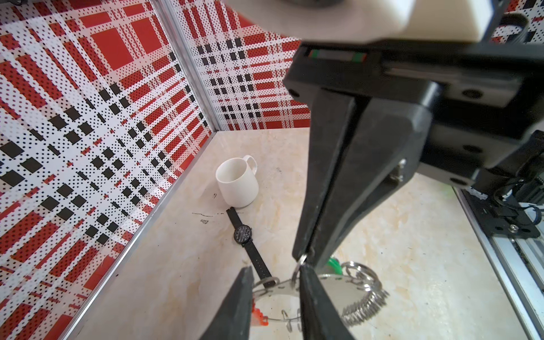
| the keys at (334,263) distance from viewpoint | 4.2 in |
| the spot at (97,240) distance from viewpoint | 17.9 in |
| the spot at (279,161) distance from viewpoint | 22.6 in |
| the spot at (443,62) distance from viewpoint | 2.8 in |
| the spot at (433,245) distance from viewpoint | 13.4 in |
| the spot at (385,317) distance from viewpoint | 11.3 in |
